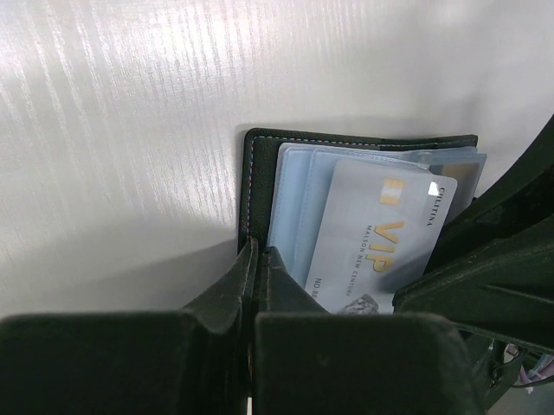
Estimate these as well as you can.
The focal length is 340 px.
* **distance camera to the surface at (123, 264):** 12.4 centimetres
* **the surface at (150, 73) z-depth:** 11.4 centimetres
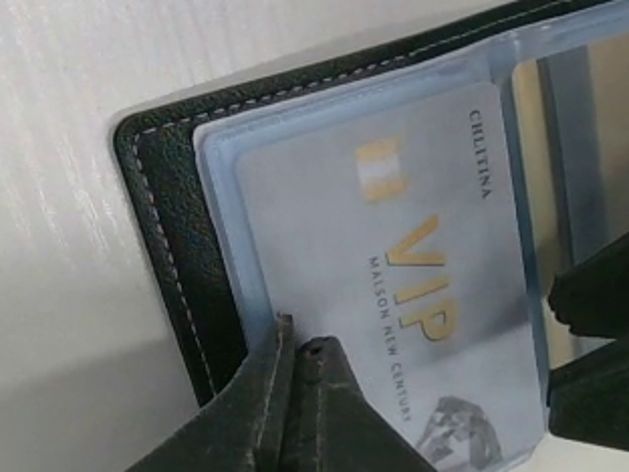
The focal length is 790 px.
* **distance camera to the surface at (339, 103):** 14.6 centimetres
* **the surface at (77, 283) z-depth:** 13.9 centimetres
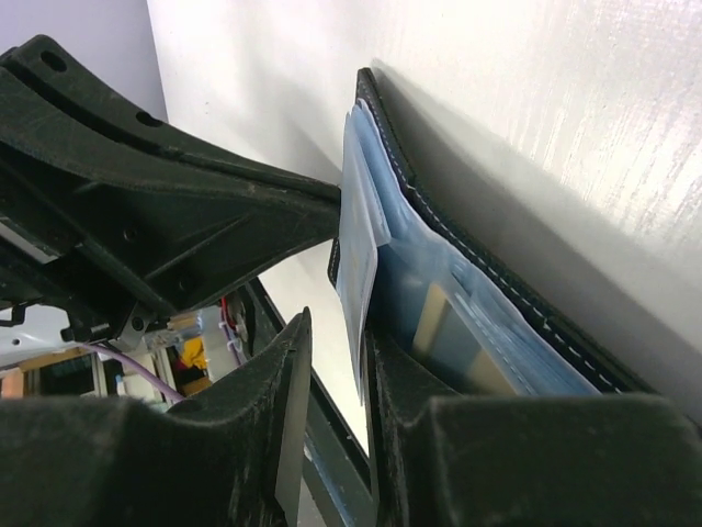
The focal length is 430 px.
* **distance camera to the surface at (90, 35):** 53.3 centimetres
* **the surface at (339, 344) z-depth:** 22.8 centimetres
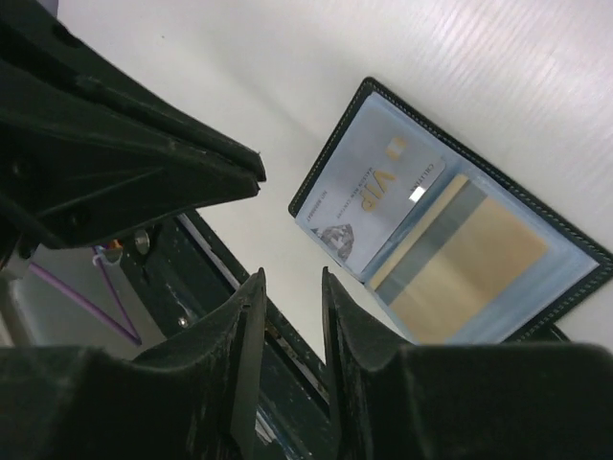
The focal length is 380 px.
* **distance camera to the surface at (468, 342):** 20.0 centimetres
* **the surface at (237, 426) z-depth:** 8.5 centimetres
